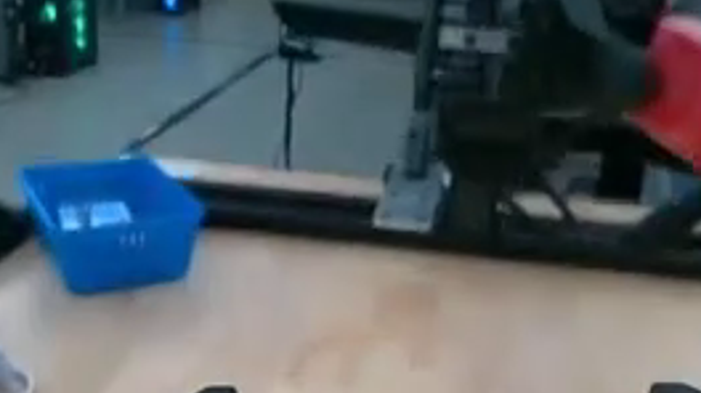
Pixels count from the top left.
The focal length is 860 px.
Which one is farther, camera-wise: point (120, 322) or point (657, 224)?
1: point (120, 322) 2: point (657, 224)
Answer:
2
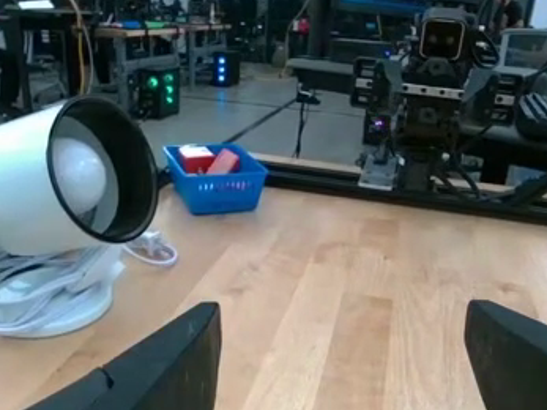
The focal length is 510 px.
Which one is farther, camera-wise: point (243, 43) or point (254, 207)?
1: point (254, 207) 2: point (243, 43)
Answer:
2
